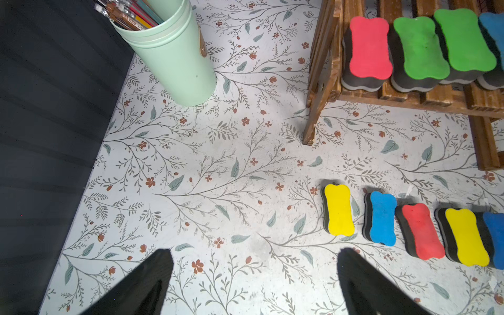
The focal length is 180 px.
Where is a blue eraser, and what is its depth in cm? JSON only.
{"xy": [384, 201], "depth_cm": 26.8}
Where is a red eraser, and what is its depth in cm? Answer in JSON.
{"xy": [370, 62], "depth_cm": 16.2}
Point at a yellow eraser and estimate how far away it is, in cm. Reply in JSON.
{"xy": [340, 225], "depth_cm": 26.3}
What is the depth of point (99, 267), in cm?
29.4
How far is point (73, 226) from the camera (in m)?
0.316
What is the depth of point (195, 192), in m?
0.316
